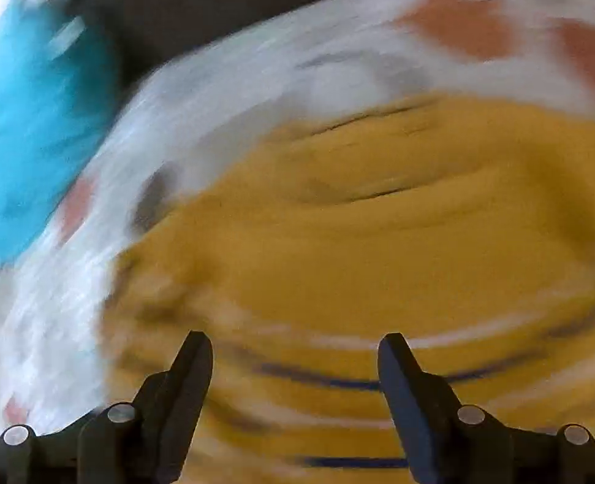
depth to pixel <547, 421>: 130 millimeters
depth to pixel <197, 149>: 335 millimeters
depth to pixel <510, 182>: 176 millimeters
depth to pixel <315, 178>: 246 millimeters
depth to pixel <270, 213>: 246 millimeters
depth to pixel <292, 38>: 329 millimeters
pixel <326, 378> observed depth: 188 millimeters
